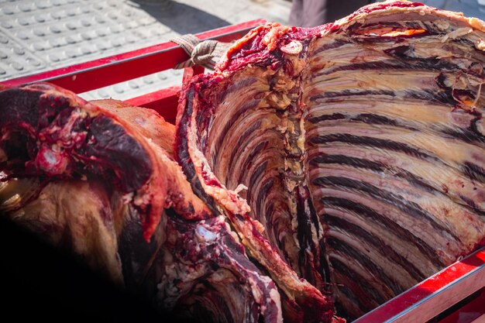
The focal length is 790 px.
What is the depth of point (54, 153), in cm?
133.3
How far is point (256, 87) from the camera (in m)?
1.709
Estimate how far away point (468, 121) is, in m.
1.765
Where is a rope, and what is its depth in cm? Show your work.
Location: (200, 51)
Edges: (170, 40), (224, 53)
Size in the image = √((224 - 170)² + (53 - 40)²) = 56 px
Physical size ≈ 14.0 cm
Depth = focal length · physical size / size in the image = 790 · 14.0 / 56 = 197.5 cm
